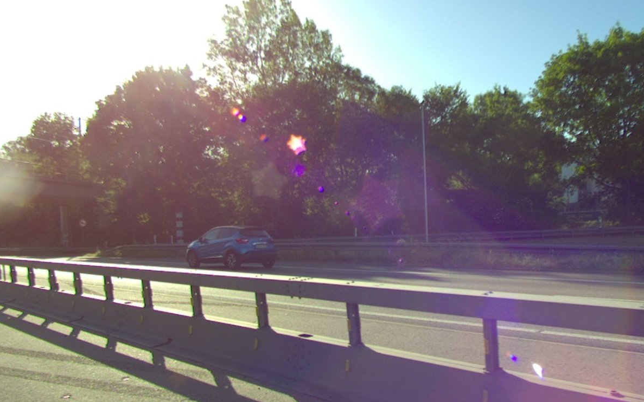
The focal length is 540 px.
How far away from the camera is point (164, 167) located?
48842mm

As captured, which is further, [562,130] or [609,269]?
[562,130]

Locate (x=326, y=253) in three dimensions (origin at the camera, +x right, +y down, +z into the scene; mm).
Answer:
(221, 2219, 23221)

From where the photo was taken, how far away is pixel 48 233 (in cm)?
6840

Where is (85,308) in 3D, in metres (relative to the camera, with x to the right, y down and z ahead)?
(-3.66, 1.64, 8.74)

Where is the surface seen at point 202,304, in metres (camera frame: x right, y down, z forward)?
(-2.10, 1.80, 9.76)

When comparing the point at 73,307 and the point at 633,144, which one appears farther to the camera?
the point at 633,144

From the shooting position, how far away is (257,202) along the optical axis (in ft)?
159

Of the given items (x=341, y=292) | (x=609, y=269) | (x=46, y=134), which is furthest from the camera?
(x=46, y=134)

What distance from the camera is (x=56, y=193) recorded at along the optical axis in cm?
5449

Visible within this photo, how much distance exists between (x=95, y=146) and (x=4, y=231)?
32.2 metres

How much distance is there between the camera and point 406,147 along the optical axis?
46754 mm

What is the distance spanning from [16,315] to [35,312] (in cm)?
54

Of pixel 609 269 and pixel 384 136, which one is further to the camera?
pixel 384 136

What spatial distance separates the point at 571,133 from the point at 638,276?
31.1m

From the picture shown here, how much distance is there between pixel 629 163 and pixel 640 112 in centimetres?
401

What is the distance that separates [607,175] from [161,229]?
128 ft

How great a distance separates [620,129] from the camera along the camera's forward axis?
39455 mm

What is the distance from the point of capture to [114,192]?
193ft

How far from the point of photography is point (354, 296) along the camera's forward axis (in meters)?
10.5

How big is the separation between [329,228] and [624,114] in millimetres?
25311

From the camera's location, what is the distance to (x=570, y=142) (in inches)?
1807

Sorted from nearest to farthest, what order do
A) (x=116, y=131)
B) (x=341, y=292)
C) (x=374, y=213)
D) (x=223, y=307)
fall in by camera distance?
(x=223, y=307), (x=341, y=292), (x=374, y=213), (x=116, y=131)
